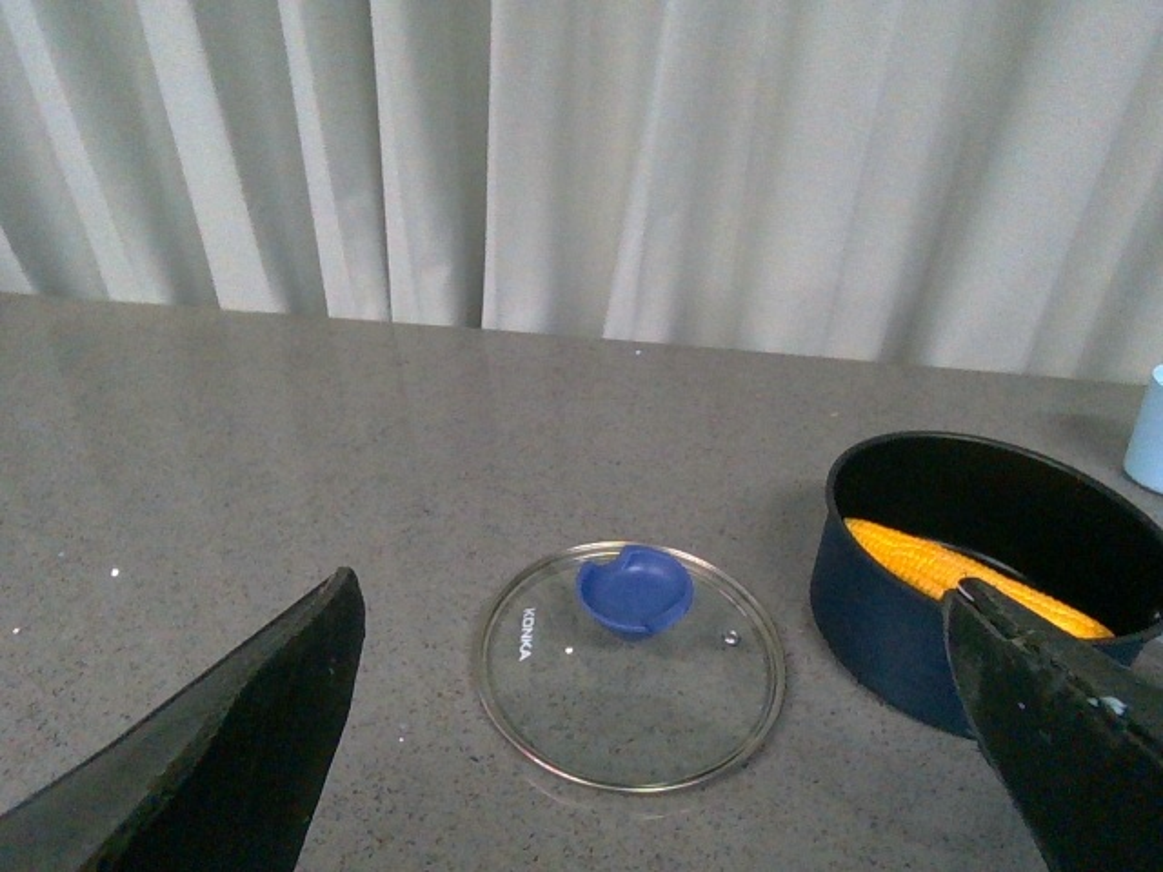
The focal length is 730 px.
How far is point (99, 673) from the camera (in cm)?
38.7
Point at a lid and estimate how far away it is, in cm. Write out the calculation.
Pixel: (644, 691)
Opposite edges: (481, 637), (782, 697)
Apparent size = √((782 - 481)² + (697 - 637)²) = 307 px
True size ≈ 16.6 cm
Distance from the camera = focal length × true size / apparent size = 730 × 16.6 / 307 = 39.5 cm
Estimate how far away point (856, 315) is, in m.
0.710
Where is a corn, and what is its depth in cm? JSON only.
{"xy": [918, 562], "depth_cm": 38.0}
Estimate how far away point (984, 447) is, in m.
0.440
